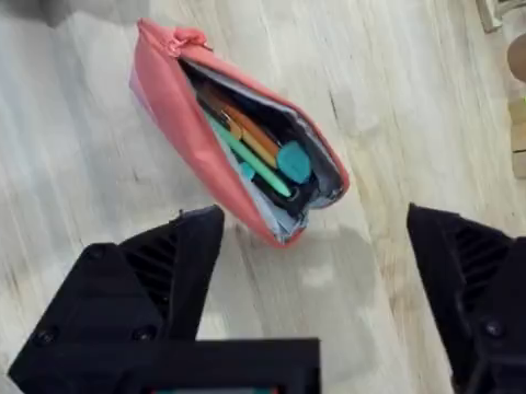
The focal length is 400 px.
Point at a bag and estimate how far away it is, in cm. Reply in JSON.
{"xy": [251, 146], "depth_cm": 38.0}
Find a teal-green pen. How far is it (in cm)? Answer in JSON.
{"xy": [278, 184], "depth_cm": 37.7}
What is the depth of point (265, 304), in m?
0.410
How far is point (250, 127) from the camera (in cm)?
37.4
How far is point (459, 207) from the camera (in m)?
0.457
